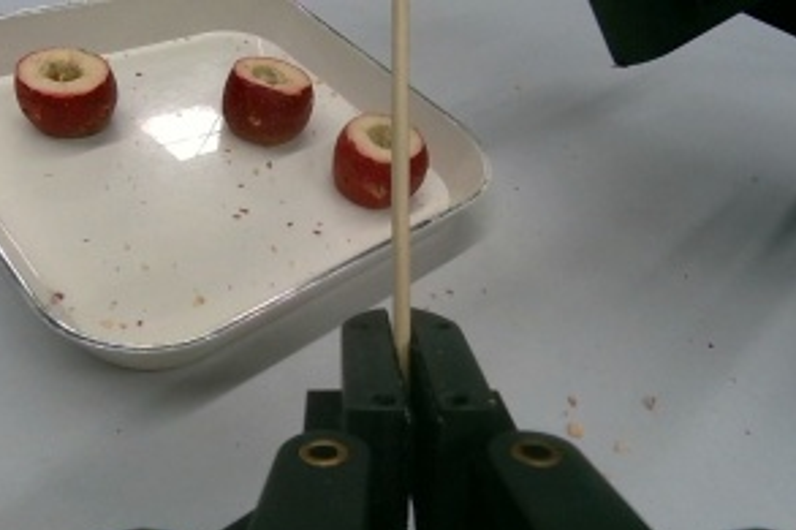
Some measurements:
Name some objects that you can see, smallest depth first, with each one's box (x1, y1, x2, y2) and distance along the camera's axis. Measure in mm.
1. red cored apple: [14, 46, 117, 139], 175 mm
2. red cored apple: [331, 114, 429, 209], 182 mm
3. red cored apple: [223, 57, 315, 147], 190 mm

